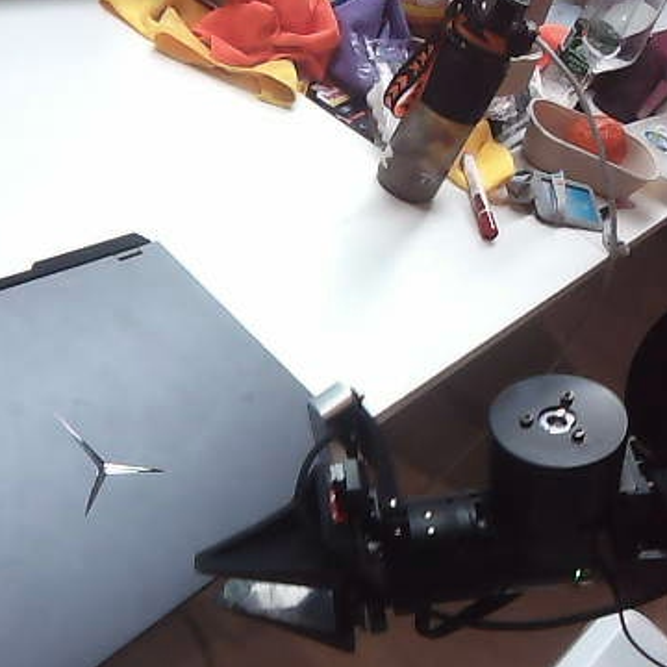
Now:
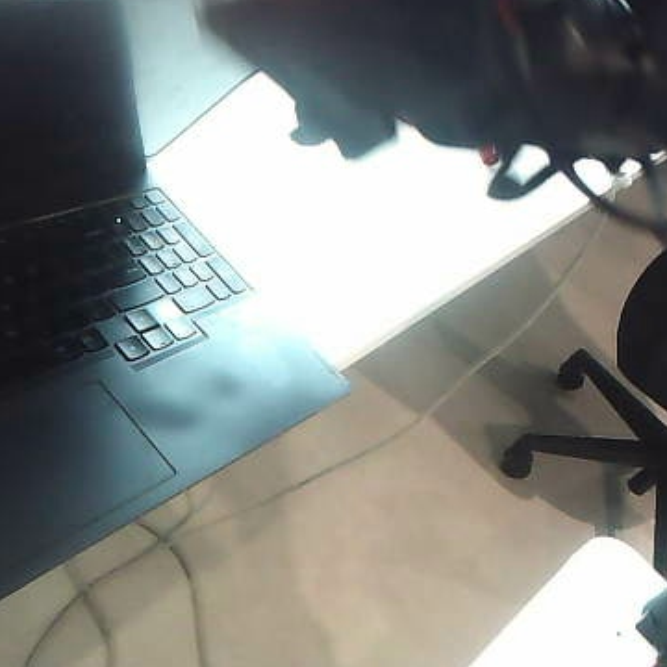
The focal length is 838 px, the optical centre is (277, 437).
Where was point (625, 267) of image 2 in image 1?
[629, 330]
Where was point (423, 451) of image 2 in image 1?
hidden
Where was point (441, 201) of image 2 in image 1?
[445, 277]
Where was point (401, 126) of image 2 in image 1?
moved
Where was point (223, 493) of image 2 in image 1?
hidden
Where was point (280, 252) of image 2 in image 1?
[290, 332]
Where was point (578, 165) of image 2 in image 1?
moved
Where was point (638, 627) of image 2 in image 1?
out of view
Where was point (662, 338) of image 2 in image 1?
out of view
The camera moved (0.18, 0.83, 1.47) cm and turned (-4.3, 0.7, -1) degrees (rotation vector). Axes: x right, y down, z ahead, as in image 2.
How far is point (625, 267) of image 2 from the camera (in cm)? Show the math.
In image 1: (629, 330)
Lens distortion: small
Without the rotation = (629, 330) rotated by (4.3, -0.7, 1) degrees = (624, 272)
Parallax in y = 272 - 267 = 5 px, too small to triangulate
Depth ≈ 247.7 cm
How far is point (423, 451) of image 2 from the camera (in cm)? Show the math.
In image 1: hidden, so can't triangulate
Depth ≈ 170.6 cm
